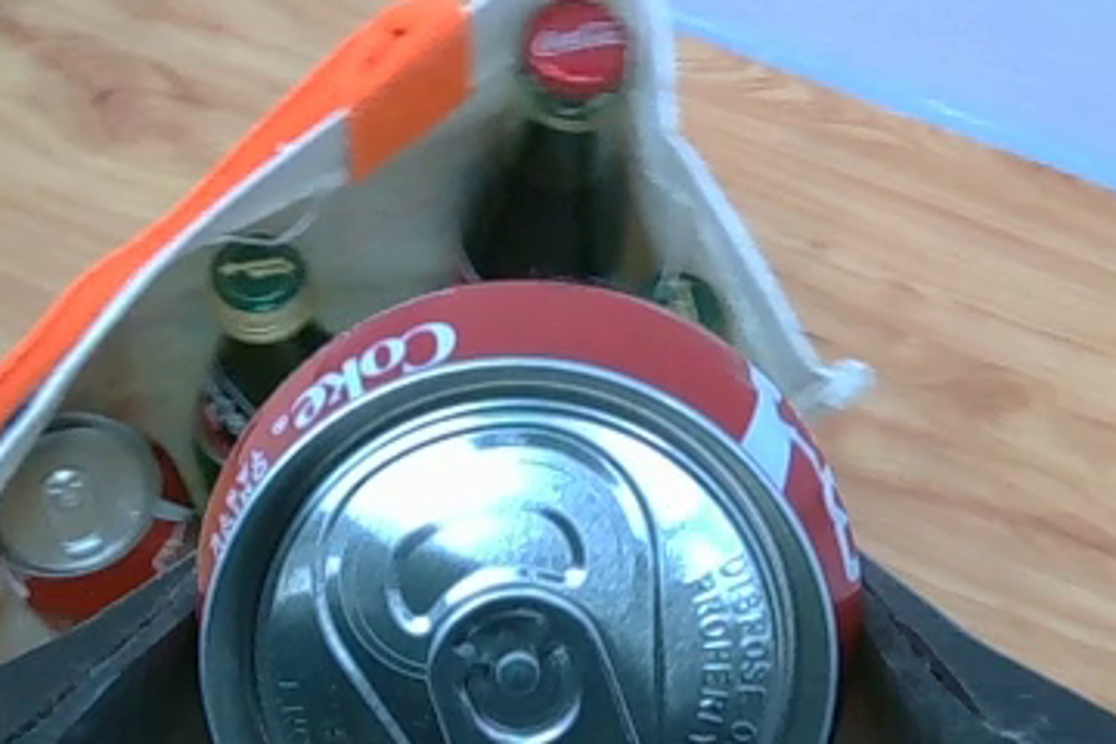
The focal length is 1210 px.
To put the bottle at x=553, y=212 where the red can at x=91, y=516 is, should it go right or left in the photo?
Left.
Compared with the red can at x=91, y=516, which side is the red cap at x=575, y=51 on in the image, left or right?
Right.
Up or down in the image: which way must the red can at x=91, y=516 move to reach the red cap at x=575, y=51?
Up.
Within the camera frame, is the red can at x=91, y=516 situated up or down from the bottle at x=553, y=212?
Down.
